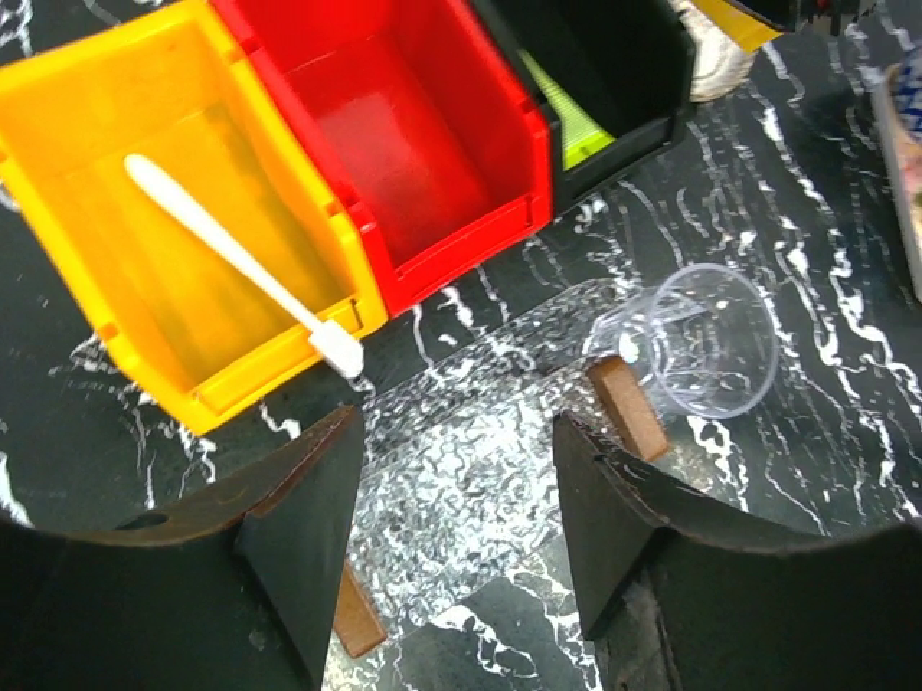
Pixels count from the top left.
Must the jaws be moved left so they line up with the white toothbrush at pixel <332, 339>?
(A) Yes
(B) No
-> A
Tool tip moves 0.092 m along its heading. Still short of the yellow bin at pixel <162, 87> afterwards?
(A) Yes
(B) No
-> A
Do I correct left or right to get aligned with the yellow bin at pixel <162, 87>?
(A) left
(B) right
-> A
Depth estimate for the white toothbrush at pixel <332, 339>, please.
(A) 0.286 m
(B) 0.481 m
(C) 0.170 m
-> A
